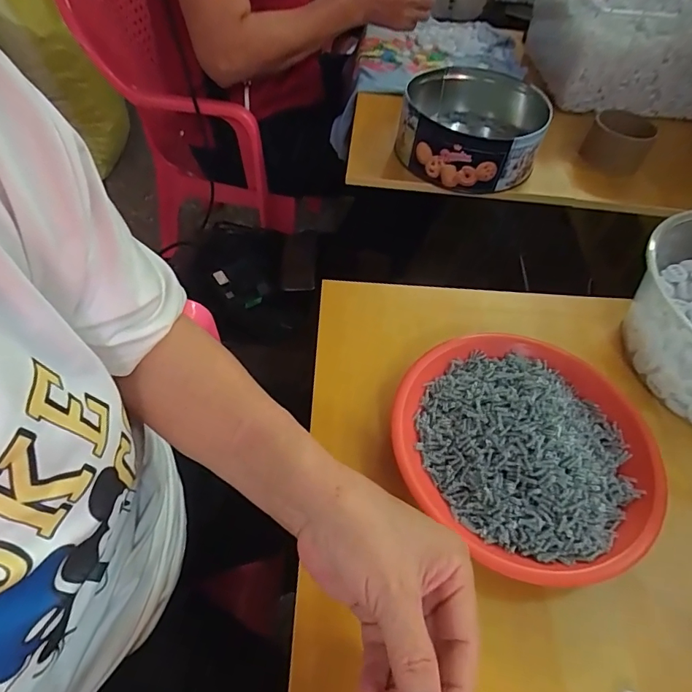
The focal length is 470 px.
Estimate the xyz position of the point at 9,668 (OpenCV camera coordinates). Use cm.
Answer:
(-15.7, 15.0, 21.6)

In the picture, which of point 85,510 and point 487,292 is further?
point 487,292

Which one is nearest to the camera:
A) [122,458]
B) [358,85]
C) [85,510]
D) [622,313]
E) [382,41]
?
[85,510]

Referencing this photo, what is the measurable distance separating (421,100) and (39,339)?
0.68 metres

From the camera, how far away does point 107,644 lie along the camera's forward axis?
336 millimetres

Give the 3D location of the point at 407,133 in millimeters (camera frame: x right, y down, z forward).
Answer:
(81, -277, 608)

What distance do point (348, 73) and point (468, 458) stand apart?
3.310 feet

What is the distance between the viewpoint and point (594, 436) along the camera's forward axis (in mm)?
358

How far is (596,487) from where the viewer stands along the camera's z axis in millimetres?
322

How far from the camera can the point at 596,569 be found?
0.29 m

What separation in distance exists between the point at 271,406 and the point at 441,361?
15.8cm

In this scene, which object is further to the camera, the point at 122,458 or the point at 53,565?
the point at 122,458

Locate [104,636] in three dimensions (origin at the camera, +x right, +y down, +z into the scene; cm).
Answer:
(-17.1, 20.5, 32.9)

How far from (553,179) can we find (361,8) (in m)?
0.42

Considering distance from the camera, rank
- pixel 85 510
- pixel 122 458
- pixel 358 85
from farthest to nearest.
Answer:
pixel 358 85
pixel 122 458
pixel 85 510

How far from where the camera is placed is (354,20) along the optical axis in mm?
748

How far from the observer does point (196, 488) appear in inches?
19.34

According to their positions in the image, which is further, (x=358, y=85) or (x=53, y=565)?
(x=358, y=85)

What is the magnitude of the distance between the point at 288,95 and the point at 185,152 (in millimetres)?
267

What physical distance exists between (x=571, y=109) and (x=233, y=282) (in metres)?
0.63

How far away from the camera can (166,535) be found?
388mm

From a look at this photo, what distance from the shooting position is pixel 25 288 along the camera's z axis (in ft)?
0.68

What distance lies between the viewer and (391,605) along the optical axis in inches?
8.44
